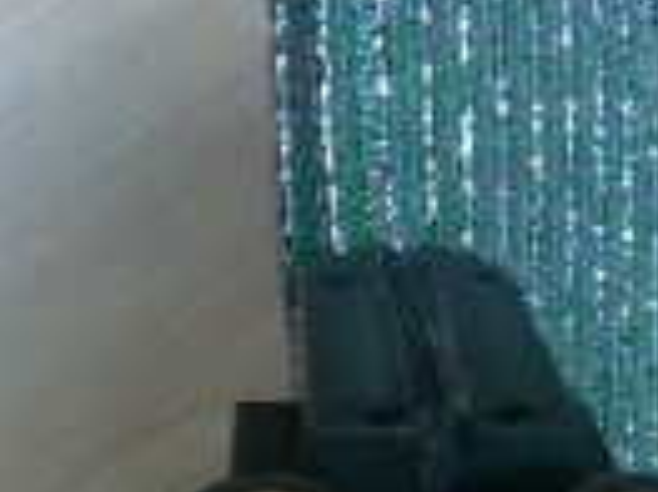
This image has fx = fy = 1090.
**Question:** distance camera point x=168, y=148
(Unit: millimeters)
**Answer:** 240 mm.

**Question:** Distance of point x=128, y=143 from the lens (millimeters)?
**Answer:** 240 mm.

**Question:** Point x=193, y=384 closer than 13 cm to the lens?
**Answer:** No.

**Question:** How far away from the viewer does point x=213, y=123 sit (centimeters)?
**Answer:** 24.2 cm.

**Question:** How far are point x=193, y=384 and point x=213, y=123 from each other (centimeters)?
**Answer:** 5.7 cm.

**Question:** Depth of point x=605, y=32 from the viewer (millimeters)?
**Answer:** 158 mm.

